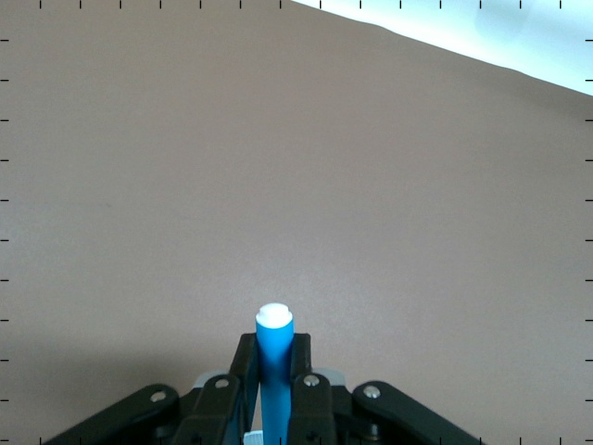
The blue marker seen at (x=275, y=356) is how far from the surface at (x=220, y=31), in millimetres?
Roughly 388 millimeters
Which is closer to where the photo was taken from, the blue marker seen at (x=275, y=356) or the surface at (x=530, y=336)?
The blue marker seen at (x=275, y=356)
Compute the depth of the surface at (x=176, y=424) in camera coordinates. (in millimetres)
Roughly 106 millimeters
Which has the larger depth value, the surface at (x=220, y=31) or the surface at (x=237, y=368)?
The surface at (x=220, y=31)
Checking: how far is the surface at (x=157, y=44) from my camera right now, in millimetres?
Roughly 389 millimeters
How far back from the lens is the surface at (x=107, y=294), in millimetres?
Roughly 308 millimeters
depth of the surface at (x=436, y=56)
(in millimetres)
Roughly 453 millimeters
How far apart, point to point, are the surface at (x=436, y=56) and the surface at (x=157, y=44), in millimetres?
Roughly 337 millimeters
